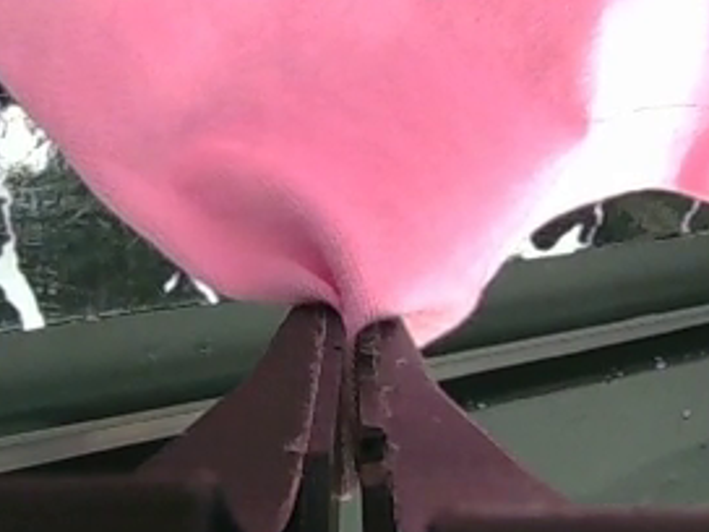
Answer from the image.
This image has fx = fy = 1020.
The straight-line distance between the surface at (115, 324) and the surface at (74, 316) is 0.9 centimeters.
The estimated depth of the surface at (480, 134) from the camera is 19.3 centimeters.
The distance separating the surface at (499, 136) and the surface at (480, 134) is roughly 0.4 centimeters.
